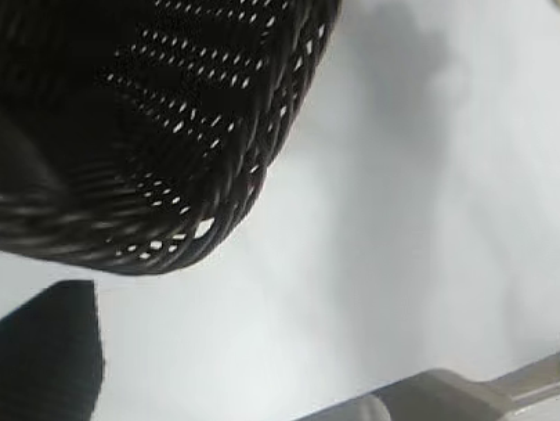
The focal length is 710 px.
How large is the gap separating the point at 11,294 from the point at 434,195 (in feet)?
0.801

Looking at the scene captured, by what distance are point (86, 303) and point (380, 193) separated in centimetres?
31.9

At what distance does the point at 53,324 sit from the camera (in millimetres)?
104

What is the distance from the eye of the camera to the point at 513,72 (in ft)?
1.409

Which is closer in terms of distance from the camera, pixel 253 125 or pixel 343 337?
pixel 253 125

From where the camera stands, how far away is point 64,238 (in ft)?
0.685

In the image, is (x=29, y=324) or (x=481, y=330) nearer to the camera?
(x=29, y=324)

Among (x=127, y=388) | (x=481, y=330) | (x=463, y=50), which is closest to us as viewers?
(x=127, y=388)

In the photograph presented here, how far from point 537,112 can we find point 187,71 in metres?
0.264

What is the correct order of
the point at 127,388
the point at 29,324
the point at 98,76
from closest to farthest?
1. the point at 29,324
2. the point at 98,76
3. the point at 127,388

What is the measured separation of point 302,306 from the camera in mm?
403

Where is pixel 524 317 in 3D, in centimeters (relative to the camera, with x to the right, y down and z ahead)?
(17.4, 7.6, 50.3)

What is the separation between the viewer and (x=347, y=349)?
0.428 meters

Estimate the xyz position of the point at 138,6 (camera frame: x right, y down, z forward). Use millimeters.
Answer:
(-61, -89, 312)

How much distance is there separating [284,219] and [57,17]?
0.504ft

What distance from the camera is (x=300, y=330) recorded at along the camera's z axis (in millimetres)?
406

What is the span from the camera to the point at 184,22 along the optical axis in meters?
0.286

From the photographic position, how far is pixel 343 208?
0.407 meters

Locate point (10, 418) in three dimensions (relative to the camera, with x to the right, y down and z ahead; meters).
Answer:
(-0.031, 0.024, 0.090)

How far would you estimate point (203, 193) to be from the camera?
23.7 centimetres

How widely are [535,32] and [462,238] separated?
0.453 ft

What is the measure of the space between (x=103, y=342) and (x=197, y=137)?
0.144 m

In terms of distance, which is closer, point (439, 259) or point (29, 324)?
point (29, 324)
